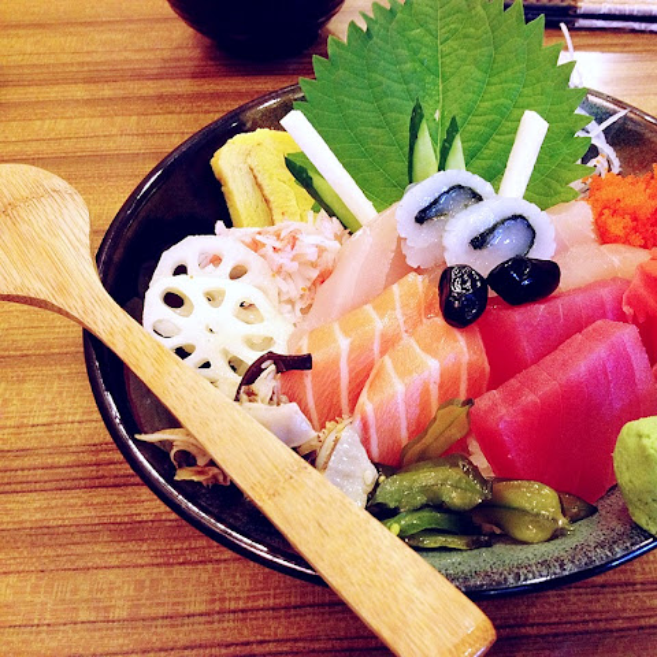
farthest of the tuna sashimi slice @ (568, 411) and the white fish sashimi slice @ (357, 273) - the white fish sashimi slice
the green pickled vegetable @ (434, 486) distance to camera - 258 mm
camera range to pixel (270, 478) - 233 mm
